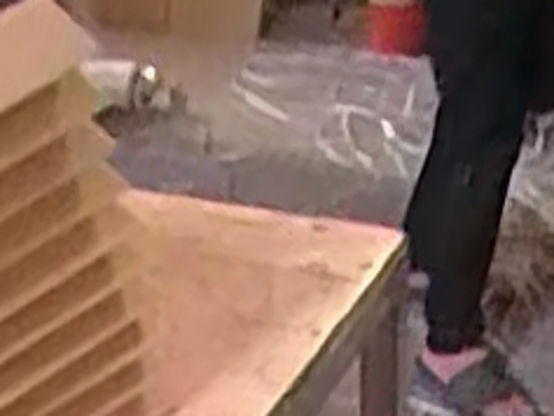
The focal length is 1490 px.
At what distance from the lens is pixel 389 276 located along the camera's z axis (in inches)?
41.95

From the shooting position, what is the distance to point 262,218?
1.169 metres

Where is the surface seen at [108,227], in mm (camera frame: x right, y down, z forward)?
(-101, 12, 894)

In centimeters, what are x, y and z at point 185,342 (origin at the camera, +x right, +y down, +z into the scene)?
(-6.4, 9.5, 105.4)

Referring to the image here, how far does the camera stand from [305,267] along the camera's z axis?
1098 mm

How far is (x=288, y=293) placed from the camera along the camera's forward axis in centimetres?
109.1

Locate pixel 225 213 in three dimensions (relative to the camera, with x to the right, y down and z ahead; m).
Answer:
(-0.041, 0.005, 1.188)

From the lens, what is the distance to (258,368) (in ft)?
3.205

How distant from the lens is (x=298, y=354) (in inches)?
41.18

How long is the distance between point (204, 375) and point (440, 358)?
1597mm

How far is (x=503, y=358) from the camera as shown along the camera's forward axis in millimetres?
2483

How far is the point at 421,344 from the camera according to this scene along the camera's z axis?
2.544 metres

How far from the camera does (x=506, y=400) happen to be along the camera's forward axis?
249.0cm
